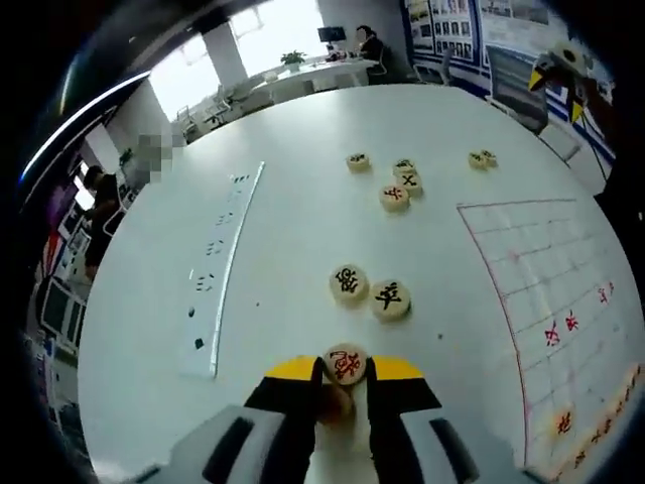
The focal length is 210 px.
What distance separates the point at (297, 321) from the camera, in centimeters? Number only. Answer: 14.8
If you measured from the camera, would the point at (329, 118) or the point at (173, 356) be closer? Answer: point at (173, 356)
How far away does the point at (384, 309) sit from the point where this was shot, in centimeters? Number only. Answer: 13.0
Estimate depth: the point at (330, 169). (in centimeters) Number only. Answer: 24.1
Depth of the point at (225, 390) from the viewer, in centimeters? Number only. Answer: 12.5
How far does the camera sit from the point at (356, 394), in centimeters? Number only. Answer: 11.3
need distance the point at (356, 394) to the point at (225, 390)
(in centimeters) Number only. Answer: 10.0
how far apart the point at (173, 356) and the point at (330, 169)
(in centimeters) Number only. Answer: 27.0
